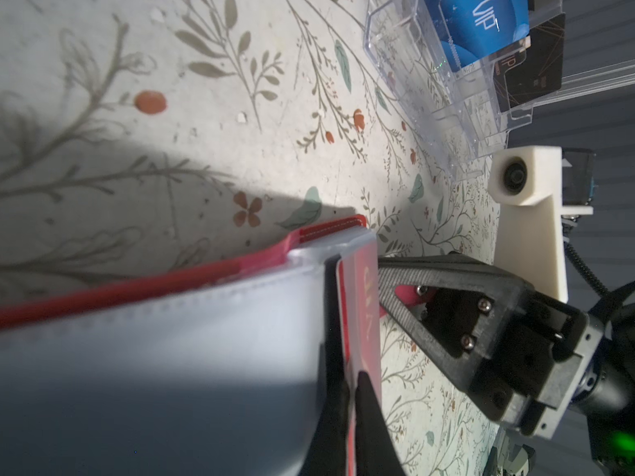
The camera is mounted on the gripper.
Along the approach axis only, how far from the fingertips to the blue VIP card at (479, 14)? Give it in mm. 159 millimetres.
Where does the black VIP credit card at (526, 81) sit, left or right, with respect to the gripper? Right.
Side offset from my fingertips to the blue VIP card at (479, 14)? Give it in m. 0.085 metres right.
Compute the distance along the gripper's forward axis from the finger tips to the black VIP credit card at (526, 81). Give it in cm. 22.1 centimetres.
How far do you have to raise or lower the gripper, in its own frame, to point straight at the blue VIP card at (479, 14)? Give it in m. 0.125 metres up.
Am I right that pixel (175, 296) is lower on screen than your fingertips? No.
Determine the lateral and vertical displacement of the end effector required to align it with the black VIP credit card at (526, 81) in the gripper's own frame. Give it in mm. 161 millimetres right, 88 millimetres up.
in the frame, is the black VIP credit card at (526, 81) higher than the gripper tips Yes.
